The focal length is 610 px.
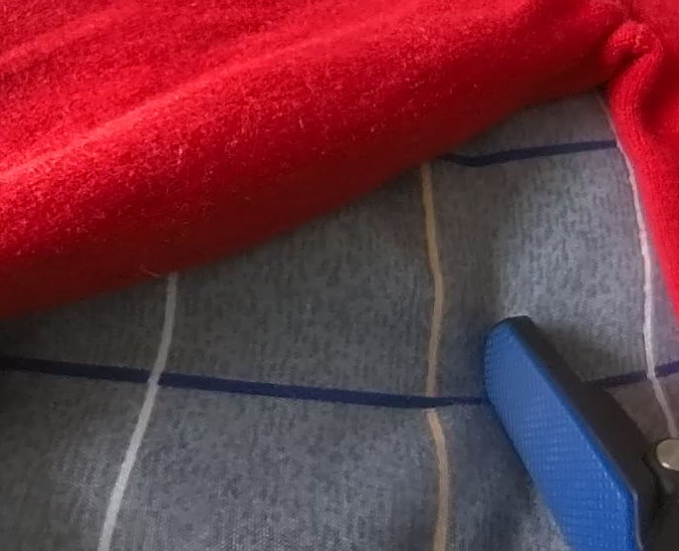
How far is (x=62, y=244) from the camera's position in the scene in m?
0.08

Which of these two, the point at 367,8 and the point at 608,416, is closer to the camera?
the point at 608,416

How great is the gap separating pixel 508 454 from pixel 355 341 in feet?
0.10

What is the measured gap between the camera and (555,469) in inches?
3.22

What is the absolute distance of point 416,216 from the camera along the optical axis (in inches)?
4.29

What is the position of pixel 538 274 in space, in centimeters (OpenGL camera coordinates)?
(3.6, -0.1, -10.7)

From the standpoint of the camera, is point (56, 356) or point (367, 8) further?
point (367, 8)

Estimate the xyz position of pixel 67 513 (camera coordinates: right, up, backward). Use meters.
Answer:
(-0.035, -0.035, -0.075)

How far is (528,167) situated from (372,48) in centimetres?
3.9

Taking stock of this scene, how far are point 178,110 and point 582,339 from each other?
0.258ft

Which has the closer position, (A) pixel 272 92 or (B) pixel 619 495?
(B) pixel 619 495

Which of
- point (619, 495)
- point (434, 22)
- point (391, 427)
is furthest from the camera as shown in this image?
point (434, 22)

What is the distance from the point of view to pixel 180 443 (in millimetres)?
83

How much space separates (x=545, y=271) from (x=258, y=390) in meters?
0.05

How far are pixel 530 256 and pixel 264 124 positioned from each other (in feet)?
0.17

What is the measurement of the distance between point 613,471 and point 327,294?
0.05 m

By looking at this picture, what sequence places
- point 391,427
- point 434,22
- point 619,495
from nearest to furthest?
point 619,495 < point 391,427 < point 434,22

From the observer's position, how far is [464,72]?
0.11m

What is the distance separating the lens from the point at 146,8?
0.12m

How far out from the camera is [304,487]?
0.08 m

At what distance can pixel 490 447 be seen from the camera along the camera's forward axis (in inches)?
3.58

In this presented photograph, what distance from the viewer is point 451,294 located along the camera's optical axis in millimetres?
102

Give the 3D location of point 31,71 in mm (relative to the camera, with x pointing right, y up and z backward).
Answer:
(-61, 40, -106)
